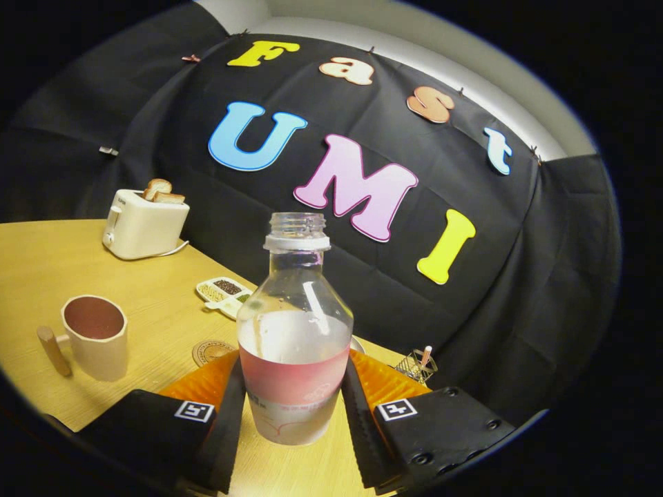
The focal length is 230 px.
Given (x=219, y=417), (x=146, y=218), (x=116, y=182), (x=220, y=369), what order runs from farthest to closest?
(x=116, y=182) > (x=146, y=218) > (x=220, y=369) > (x=219, y=417)

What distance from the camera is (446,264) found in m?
0.749

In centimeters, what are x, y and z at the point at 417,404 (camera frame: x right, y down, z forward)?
(3.8, 7.0, 6.5)

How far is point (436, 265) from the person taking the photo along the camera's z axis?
2.449 feet

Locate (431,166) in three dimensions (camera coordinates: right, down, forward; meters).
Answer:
(0.373, -0.339, 0.721)

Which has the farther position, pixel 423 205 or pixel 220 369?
pixel 423 205

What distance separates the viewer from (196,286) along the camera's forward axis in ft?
1.524

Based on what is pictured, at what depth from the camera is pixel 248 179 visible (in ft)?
2.226

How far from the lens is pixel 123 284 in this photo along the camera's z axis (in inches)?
12.05

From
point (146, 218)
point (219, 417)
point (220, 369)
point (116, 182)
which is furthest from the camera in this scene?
point (116, 182)

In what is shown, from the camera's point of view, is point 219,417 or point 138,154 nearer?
point 219,417

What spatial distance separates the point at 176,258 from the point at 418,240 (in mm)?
768

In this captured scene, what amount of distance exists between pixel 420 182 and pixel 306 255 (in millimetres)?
752

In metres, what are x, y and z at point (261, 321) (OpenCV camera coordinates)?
(-0.030, 0.037, 0.092)

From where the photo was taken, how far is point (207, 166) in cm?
66.4

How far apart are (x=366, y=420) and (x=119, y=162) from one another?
3.884 ft

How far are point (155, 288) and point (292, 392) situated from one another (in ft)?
1.477

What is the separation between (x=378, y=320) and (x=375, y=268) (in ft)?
0.704

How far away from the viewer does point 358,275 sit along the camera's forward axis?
0.730 meters

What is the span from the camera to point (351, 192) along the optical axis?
704mm

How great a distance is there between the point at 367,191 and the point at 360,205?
0.188 feet

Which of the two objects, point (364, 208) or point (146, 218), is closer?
point (146, 218)

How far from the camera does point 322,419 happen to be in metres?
0.104
